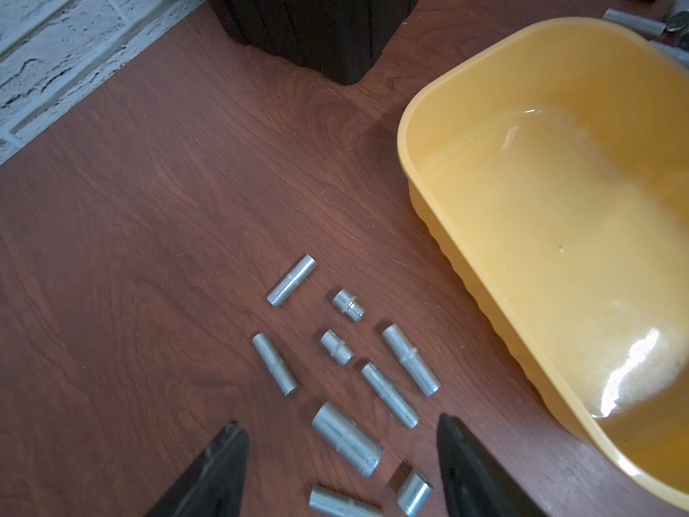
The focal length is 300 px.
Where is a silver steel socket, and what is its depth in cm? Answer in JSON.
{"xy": [276, 366], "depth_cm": 21.7}
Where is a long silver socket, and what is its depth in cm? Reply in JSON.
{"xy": [332, 423], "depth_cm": 19.2}
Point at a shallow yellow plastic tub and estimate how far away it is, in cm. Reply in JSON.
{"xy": [610, 249], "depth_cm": 21.0}
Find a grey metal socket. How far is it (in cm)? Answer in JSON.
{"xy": [400, 407], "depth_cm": 19.5}
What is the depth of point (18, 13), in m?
0.30
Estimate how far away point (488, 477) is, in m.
0.07
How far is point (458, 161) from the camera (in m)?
0.25
